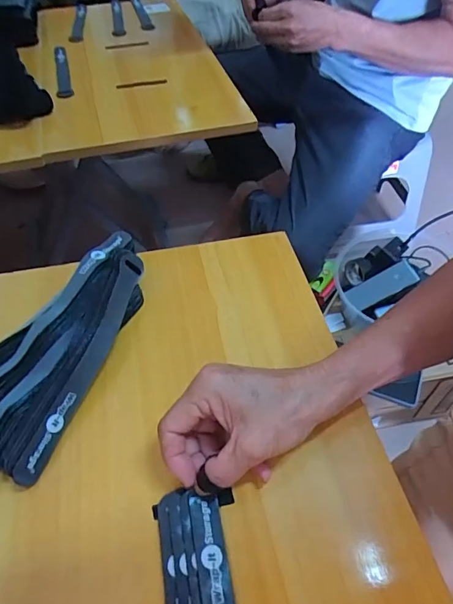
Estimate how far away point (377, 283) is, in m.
0.72
